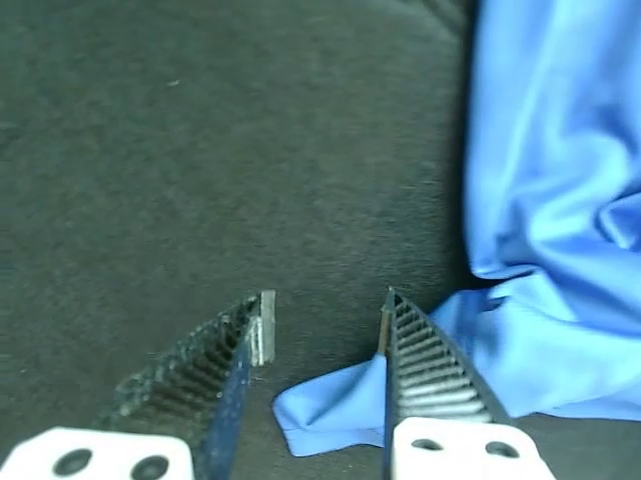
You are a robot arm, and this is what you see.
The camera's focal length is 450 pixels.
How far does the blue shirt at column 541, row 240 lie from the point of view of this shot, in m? I'd say 0.198 metres.
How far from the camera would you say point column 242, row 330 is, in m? The camera is 0.113 metres from point column 242, row 330.
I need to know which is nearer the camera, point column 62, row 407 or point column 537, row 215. point column 537, row 215
